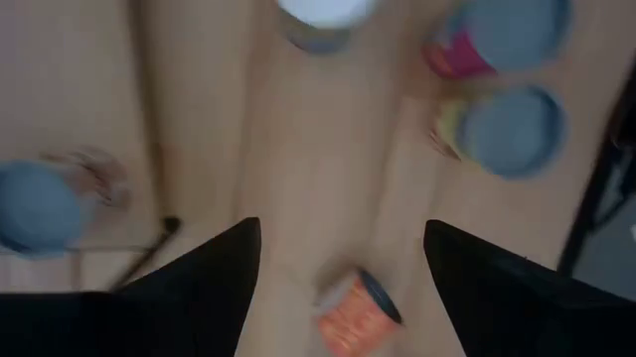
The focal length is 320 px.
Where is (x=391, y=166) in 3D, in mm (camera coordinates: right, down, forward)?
(66, -14, 303)

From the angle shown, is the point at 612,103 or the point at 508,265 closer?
the point at 508,265

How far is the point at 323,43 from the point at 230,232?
0.18m

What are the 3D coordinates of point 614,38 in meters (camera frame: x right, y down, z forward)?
(0.263, -0.128, 0.285)

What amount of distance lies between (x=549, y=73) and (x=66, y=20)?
1.286ft

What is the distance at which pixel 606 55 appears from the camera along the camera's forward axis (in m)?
0.29

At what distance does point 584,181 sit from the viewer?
1.040 feet

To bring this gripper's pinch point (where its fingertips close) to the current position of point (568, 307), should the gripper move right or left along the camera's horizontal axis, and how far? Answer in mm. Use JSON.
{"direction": "right", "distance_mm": 33}

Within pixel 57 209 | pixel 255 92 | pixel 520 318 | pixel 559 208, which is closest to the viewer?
pixel 520 318

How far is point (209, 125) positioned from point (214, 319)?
24.3cm

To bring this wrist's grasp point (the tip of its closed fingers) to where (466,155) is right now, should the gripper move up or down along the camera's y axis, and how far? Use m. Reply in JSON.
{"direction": "up", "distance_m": 0.038}

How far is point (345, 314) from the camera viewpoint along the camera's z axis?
0.28 metres

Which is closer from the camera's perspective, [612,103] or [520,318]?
[520,318]

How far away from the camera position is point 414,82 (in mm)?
286

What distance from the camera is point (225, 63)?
0.899 ft

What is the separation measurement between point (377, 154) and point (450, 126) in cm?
7.4

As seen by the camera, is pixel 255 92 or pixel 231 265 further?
pixel 255 92

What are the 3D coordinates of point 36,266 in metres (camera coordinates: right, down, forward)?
(-0.273, 0.082, 0.305)

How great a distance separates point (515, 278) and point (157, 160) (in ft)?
0.97

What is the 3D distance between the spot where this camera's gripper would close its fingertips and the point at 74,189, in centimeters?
18.6

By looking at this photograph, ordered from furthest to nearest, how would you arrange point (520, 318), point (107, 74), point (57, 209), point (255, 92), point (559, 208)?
point (559, 208) → point (255, 92) → point (107, 74) → point (57, 209) → point (520, 318)

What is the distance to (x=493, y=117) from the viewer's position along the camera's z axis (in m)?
0.22

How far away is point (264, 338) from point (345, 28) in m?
0.31

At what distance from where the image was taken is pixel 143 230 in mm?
259

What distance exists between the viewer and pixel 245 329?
337 mm

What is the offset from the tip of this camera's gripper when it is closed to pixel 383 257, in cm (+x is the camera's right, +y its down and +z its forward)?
(5.3, 5.8, 21.6)

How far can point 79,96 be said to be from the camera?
0.23m
